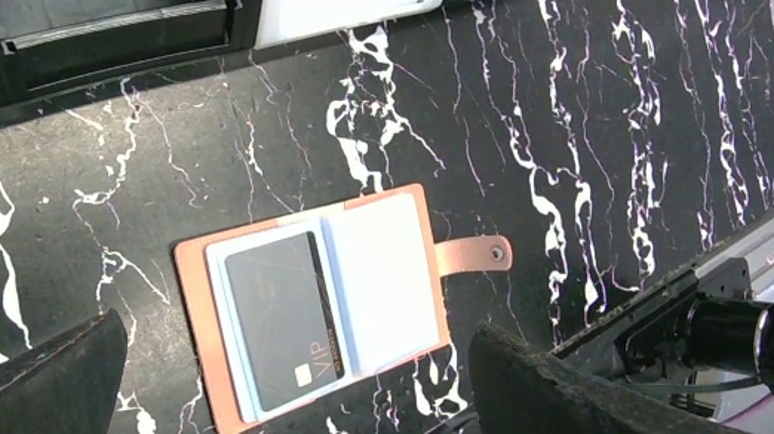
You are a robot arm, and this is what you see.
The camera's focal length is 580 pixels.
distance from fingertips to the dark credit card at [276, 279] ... 155 mm
